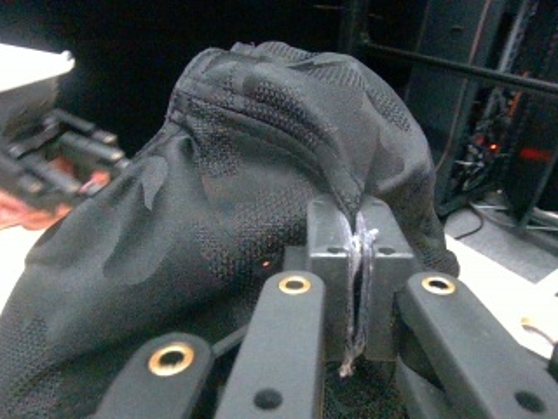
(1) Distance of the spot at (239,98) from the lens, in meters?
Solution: 0.117 m.
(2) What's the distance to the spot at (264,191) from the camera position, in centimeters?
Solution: 11.3 cm.
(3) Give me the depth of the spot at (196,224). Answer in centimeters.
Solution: 10.4 cm.
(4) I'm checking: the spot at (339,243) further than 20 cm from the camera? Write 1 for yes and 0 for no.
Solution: 0
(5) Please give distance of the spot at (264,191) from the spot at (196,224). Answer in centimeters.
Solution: 2.2 cm.
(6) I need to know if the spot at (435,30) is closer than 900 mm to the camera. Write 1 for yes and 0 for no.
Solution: 0
